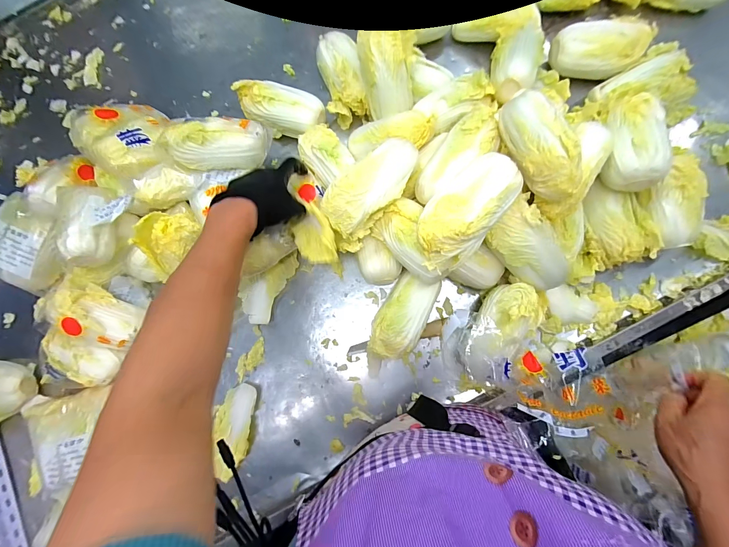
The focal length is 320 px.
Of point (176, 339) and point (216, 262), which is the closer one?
point (176, 339)

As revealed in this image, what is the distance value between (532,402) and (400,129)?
0.41 m

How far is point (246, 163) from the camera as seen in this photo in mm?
515

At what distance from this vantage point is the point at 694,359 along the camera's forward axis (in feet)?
1.29

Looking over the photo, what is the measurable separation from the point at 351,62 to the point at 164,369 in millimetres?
538

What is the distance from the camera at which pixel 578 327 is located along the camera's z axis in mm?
510

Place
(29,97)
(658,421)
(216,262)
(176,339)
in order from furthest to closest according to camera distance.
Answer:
(29,97) > (658,421) > (216,262) > (176,339)

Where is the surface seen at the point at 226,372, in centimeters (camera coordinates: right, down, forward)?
(-23.5, 16.8, 55.1)

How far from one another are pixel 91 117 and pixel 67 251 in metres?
0.21

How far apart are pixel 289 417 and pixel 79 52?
815mm

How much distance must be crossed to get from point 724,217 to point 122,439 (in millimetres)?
839

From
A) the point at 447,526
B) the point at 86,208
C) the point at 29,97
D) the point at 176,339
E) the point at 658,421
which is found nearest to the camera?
the point at 447,526

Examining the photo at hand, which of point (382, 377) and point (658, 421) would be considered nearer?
point (658, 421)

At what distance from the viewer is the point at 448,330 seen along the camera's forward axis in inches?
16.70

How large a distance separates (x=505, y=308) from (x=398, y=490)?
304 millimetres

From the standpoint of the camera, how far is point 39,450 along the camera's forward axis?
1.585 feet

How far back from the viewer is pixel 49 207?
0.50m

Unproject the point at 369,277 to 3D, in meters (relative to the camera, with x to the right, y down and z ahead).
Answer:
(0.008, 0.007, 0.500)

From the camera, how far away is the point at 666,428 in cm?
35.5

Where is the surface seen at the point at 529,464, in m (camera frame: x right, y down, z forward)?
(0.133, 0.153, 0.260)

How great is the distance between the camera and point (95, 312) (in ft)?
1.62

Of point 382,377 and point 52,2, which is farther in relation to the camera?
point 52,2

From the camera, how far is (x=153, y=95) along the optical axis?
63.4cm
